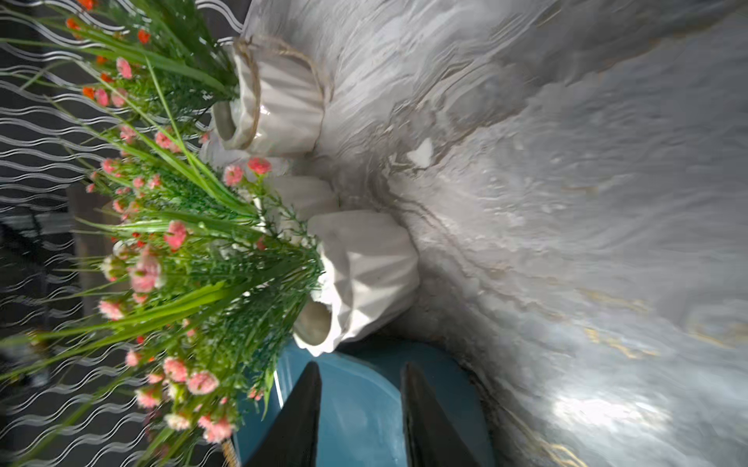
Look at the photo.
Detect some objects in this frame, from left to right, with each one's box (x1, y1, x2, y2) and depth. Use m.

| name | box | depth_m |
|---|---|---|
| artificial flower bouquet | [0, 0, 238, 130] | 0.169 |
| white ceramic vase | [211, 42, 324, 156] | 0.240 |
| blue plastic container | [234, 338, 495, 467] | 0.273 |
| white ceramic vase | [294, 210, 419, 356] | 0.168 |

